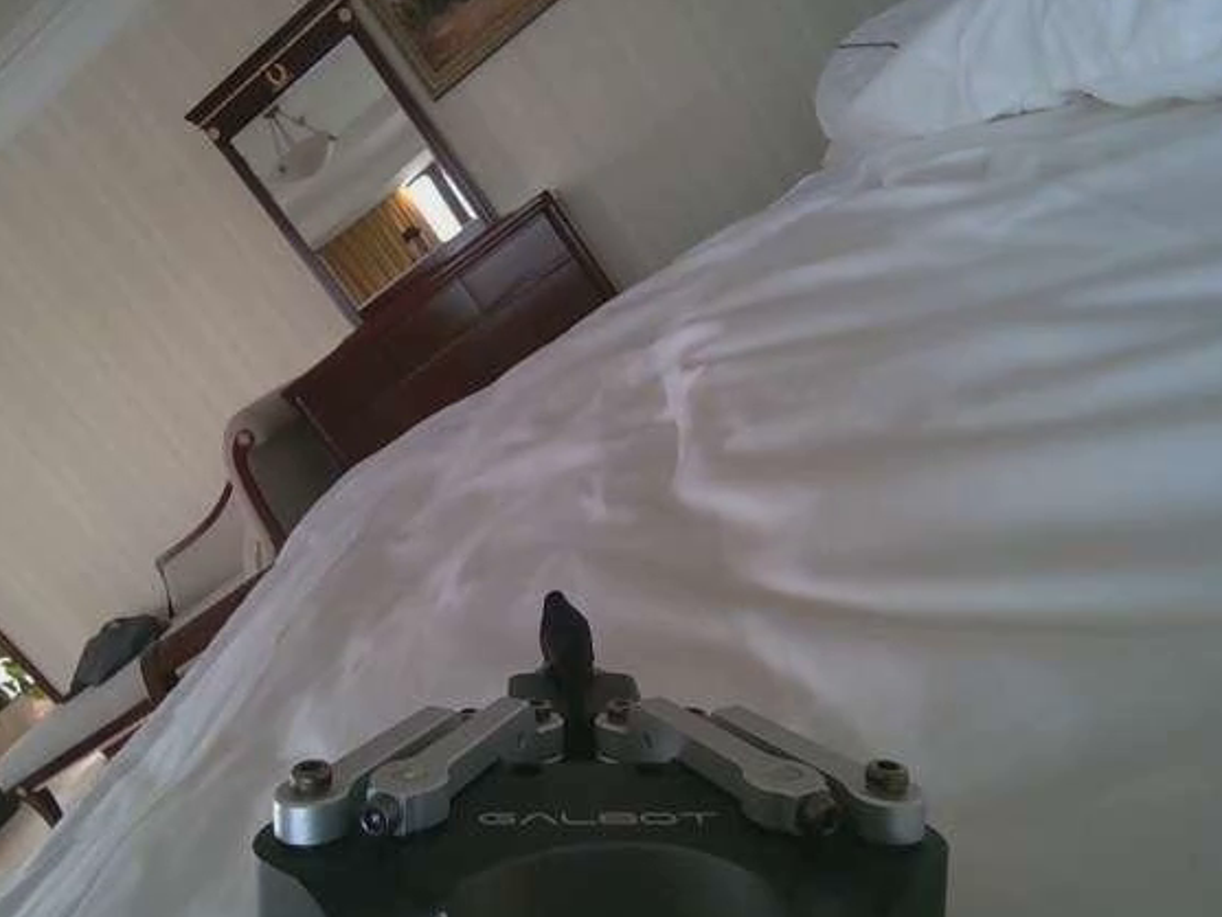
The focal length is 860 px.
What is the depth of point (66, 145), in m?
3.30
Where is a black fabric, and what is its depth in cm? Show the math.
Position in the image: (119, 643)
Edges: (71, 685), (148, 616)
Apparent size = √((148 - 71)² + (685 - 616)²) = 103 px
Physical size ≈ 44.7 cm
Distance from the camera = focal length × physical size / apparent size = 860 × 44.7 / 103 = 373.2 cm
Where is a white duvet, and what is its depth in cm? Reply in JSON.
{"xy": [878, 479], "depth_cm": 34.8}
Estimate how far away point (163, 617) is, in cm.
387.4
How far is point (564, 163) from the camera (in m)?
3.16
